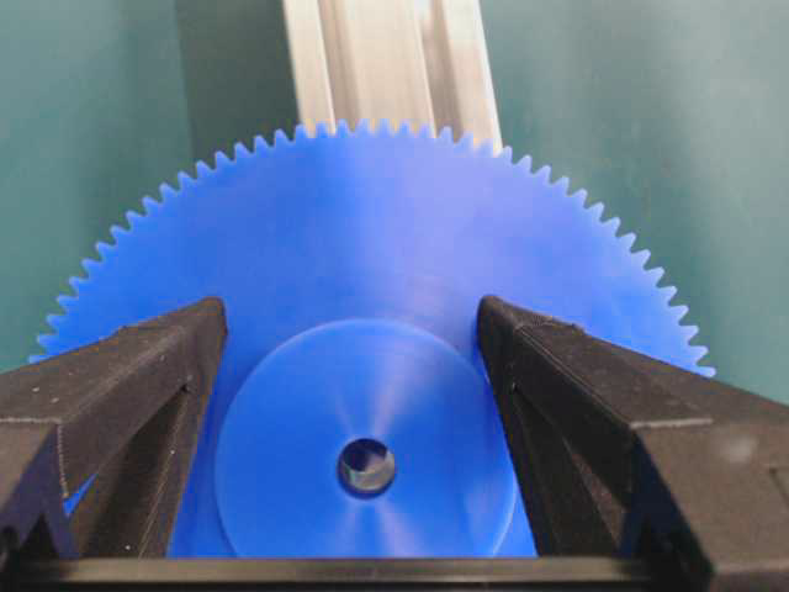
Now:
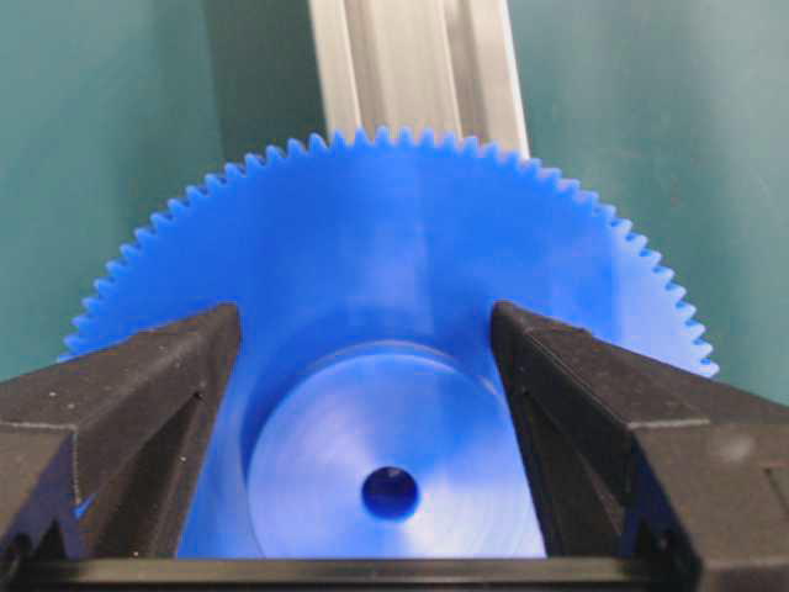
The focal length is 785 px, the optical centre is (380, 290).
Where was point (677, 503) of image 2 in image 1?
on the gripper
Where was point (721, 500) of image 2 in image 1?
on the gripper
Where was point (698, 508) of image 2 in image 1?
on the gripper
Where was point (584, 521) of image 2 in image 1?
on the gripper
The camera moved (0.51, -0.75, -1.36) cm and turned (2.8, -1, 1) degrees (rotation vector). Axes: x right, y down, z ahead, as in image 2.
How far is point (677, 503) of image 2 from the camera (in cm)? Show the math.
Match in image 1: it moves with the camera, so can't triangulate
Estimated depth: about 7.3 cm
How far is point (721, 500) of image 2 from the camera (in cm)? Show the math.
Match in image 1: it moves with the camera, so can't triangulate
Estimated depth: about 7.3 cm
